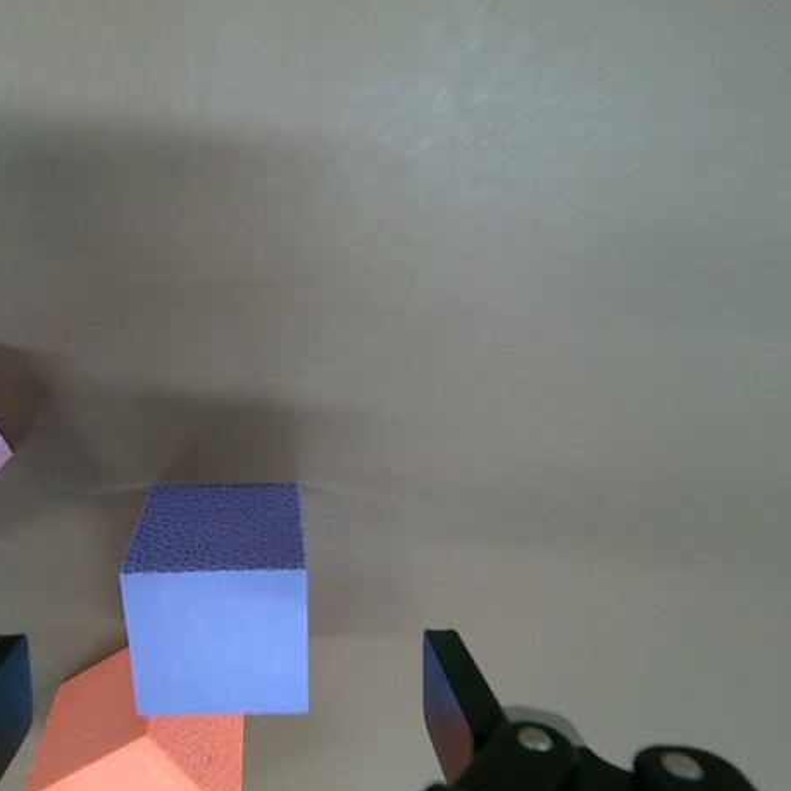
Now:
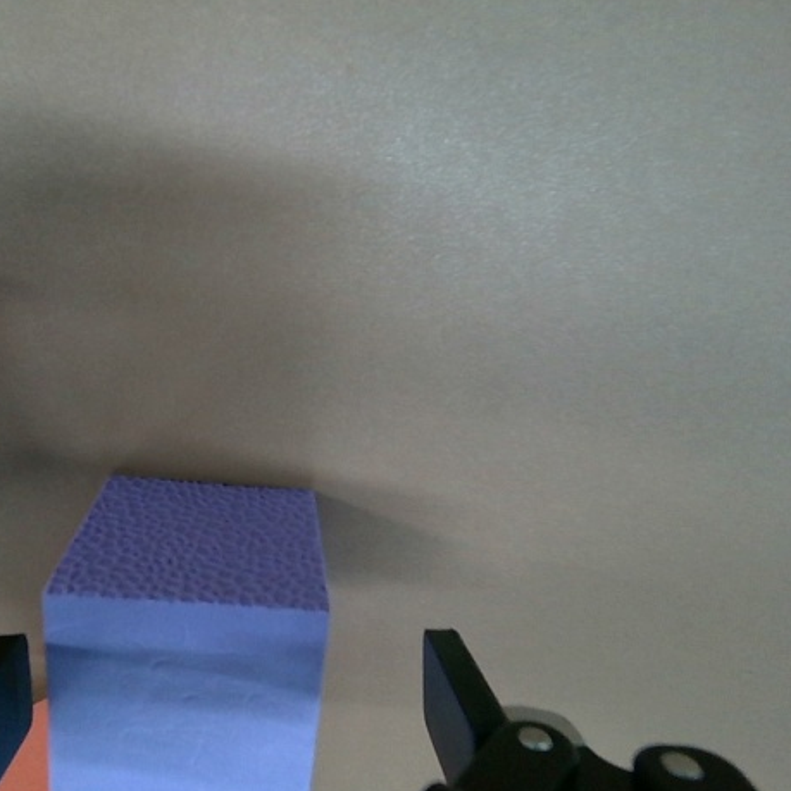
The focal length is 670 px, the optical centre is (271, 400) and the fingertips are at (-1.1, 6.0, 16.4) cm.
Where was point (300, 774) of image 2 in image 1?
[300, 679]
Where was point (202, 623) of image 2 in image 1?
[224, 584]
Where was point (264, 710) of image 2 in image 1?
[271, 639]
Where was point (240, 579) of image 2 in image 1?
[247, 553]
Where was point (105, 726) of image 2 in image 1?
[168, 657]
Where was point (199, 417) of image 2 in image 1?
[211, 440]
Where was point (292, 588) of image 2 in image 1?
[282, 556]
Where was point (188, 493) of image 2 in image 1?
[209, 495]
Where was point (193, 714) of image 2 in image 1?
[225, 644]
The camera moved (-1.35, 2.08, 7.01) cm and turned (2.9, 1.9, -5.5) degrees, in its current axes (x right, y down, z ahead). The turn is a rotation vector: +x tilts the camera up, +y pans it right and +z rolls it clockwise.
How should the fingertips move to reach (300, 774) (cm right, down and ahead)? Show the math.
In image 1: (300, 679)
Lens distortion: small
With the camera's turn undone = (300, 679) rotated by (-2.9, -1.9, 5.5) degrees = (249, 720)
Parallax in y = 720 - 774 = -54 px
Pixels from centre = 720 - 400 = 320 px
Depth = (focal length × move down - pixels from centre × move ahead) / parallax = (670 × 2.08 - 320 × 7.01) / (-54) = (1393.6 - 2243.2) / (-54) = -849.6 / (-54) = 15.7 cm
Right of the camera = (x - centre x) × depth / focal length = (300 - 271) × 15.7 / 670 = 0.7 cm
Down from the camera = (y - centre y) × depth / focal length = (774 - 400) × 15.7 / 670 = 8.8 cm
Offset = (right, down, depth) - fingertips = (0.7, 8.8, 15.7) - (-1.1, 6.0, 16.4) = (1.8, 2.8, -0.7) cm
Between the fingers? no
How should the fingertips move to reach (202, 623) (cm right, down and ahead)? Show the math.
In image 1: (224, 584)
Lens distortion: small
With the camera's turn undone = (224, 584) rotated by (-2.9, -1.9, 5.5) degrees = (181, 615)
Parallax in x = 181 - 202 = -21 px
Pixels from centre = 181 - 271 = -90 px
Depth = (focal length × move right - pixels from centre × move ahead) / parallax = (670 × (-1.35) - (-90) × 7.01) / (-21) = (-904.5 - (-630.9)) / (-21) = -273.6 / (-21) = 13.0 cm
Right of the camera = (x - centre x) × depth / focal length = (202 - 271) × 13.0 / 670 = -1.3 cm
Down from the camera = (y - centre y) × depth / focal length = (623 - 400) × 13.0 / 670 = 4.3 cm
Offset = (right, down, depth) - fingertips = (-1.3, 4.3, 13.0) - (-1.1, 6.0, 16.4) = (-0.2, -1.7, -3.4) cm
Between the fingers? no
